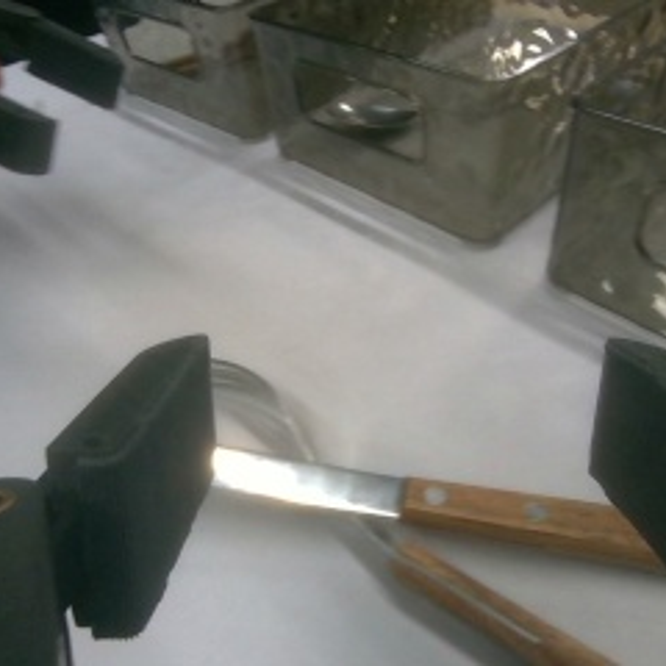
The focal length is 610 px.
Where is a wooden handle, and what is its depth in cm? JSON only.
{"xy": [511, 625], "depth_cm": 14.6}
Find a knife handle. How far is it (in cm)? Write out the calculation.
Pixel: (564, 525)
Opposite edges: (531, 544), (541, 498)
Span in the image = sqrt((541 - 531)**2 + (544 - 498)**2) = 47 px
Actual span ~ 1.3 cm
Depth = focal length * actual span / span in the image = 610 * 1.3 / 47 = 16.9 cm
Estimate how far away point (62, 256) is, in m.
0.29
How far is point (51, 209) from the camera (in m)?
0.33
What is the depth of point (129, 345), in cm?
24.6
